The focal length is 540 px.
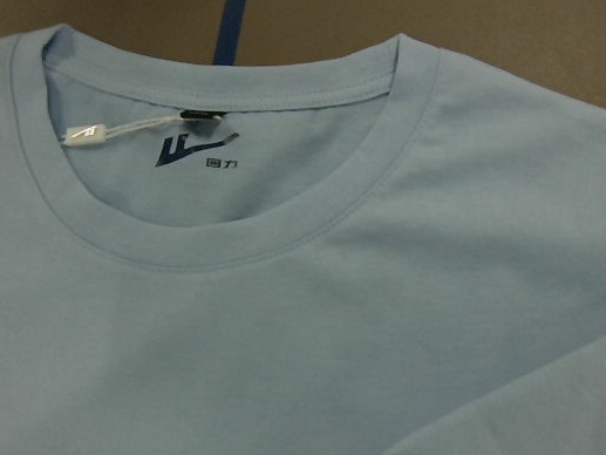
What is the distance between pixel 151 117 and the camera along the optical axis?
24.1 centimetres

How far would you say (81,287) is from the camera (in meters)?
0.22

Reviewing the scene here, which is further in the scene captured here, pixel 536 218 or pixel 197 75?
pixel 197 75

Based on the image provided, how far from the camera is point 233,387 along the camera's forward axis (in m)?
0.20

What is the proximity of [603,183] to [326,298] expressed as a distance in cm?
11.7

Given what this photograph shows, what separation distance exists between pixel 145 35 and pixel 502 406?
0.22 metres

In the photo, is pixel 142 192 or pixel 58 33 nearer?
pixel 142 192

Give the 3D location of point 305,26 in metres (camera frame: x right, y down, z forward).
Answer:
(0.001, -0.092, 0.246)

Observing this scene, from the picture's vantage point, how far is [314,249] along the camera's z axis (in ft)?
0.70

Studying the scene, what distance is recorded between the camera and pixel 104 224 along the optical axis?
0.745ft

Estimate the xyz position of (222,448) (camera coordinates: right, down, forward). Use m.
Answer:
(-0.028, 0.078, 0.193)

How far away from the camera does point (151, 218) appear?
0.744 ft

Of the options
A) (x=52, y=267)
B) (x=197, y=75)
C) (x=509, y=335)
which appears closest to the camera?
(x=509, y=335)

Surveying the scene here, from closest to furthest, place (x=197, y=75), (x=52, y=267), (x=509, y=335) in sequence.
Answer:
(x=509, y=335) < (x=52, y=267) < (x=197, y=75)

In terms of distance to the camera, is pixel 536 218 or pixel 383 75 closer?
pixel 536 218

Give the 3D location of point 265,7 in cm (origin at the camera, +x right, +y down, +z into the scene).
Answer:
(-1.8, -10.3, 25.2)

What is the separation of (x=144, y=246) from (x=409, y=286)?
0.11 m

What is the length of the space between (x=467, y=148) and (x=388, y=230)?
0.05 m

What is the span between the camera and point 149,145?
0.24m

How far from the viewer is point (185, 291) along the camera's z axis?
214 millimetres

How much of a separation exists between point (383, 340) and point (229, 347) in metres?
0.06

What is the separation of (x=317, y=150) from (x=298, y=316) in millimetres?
70

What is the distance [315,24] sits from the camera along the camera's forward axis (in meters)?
0.25
